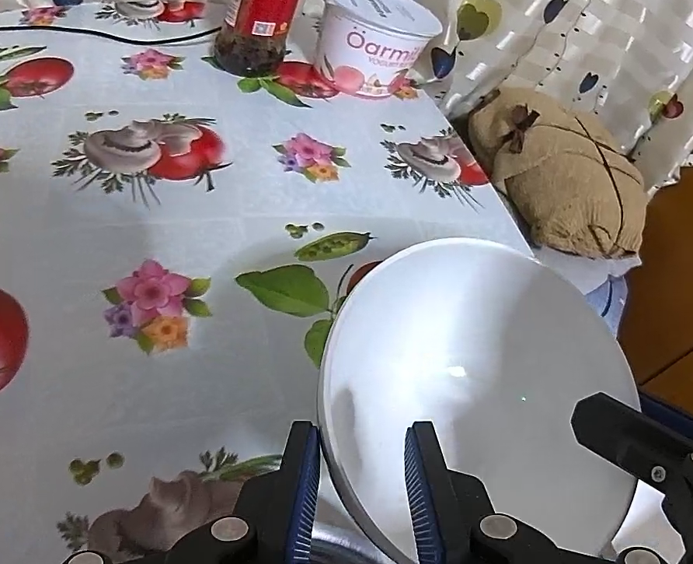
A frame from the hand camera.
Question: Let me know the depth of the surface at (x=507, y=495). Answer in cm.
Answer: 15.6

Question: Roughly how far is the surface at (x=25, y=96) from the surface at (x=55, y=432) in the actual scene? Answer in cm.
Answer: 27.6

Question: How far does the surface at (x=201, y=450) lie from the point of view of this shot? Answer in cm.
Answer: 19.9

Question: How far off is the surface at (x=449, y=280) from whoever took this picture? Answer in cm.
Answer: 16.3

